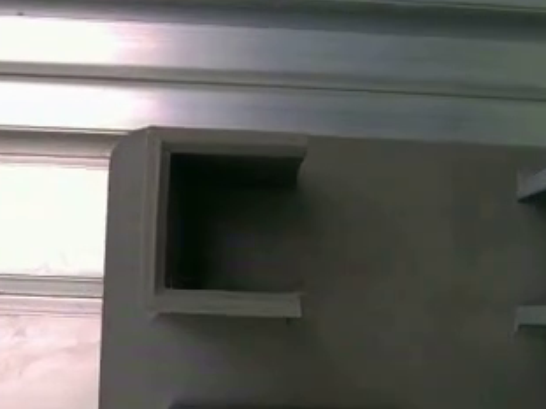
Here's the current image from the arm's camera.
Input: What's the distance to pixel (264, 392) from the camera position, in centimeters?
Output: 17.5
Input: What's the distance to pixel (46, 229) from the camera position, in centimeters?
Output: 18.5
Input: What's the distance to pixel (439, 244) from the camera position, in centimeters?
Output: 18.4
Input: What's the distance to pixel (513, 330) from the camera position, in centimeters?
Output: 18.2
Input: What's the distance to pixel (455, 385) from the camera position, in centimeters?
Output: 17.9
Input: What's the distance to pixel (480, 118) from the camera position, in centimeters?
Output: 19.7
